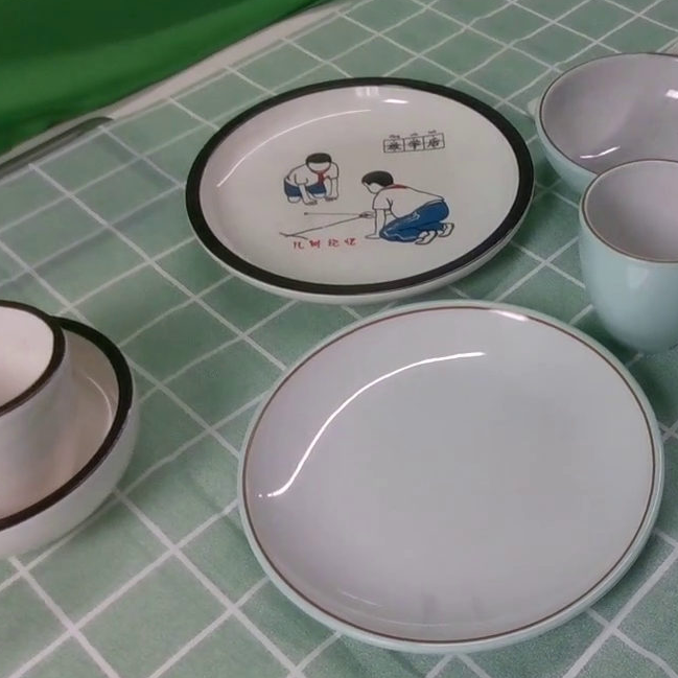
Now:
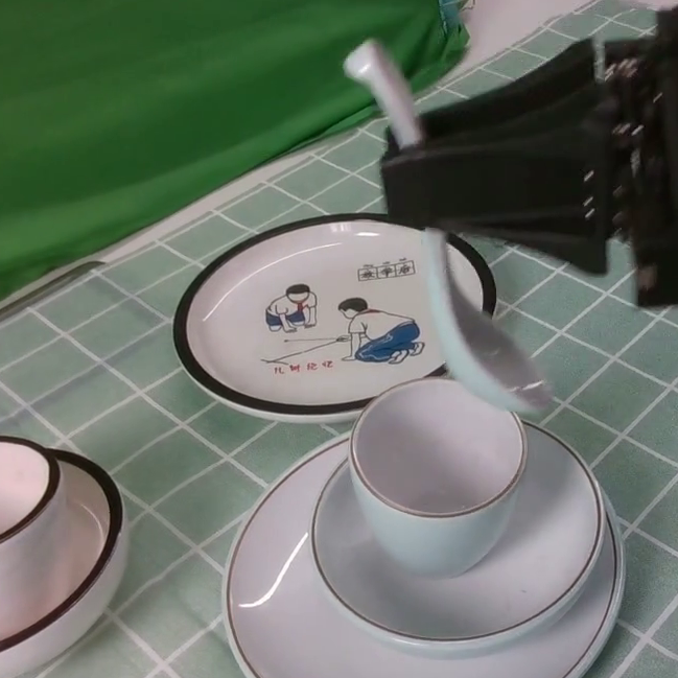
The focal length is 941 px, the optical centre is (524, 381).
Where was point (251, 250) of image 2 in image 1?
[269, 112]
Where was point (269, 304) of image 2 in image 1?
[287, 173]
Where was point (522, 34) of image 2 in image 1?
out of view
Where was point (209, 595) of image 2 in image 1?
[223, 480]
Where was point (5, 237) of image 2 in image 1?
[5, 85]
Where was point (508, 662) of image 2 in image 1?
[537, 566]
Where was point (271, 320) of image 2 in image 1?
[289, 190]
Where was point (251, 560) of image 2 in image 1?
[269, 445]
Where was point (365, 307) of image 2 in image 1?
[390, 182]
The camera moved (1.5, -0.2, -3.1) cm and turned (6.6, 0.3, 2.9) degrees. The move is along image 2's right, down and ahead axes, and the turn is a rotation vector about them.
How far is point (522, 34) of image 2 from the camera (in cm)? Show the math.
In image 1: out of view, so can't triangulate
Estimated depth ≈ 87.8 cm
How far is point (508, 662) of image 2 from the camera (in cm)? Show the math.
In image 1: (537, 566)
Lens distortion: small
Without the rotation = (537, 566) rotated by (-6.6, -0.3, -2.9) degrees = (545, 681)
Shift in x = 545 - 508 = 37 px
Pixels from centre = 545 - 524 = 21 px
Depth = (focal length * move right - pixels from centre * move ahead) / shift = (941 * 1.5 - 21 * (-3.1)) / 37 = (1411.5 - (-65.1)) / 37 = 1476.6 / 37 = 39.9 cm
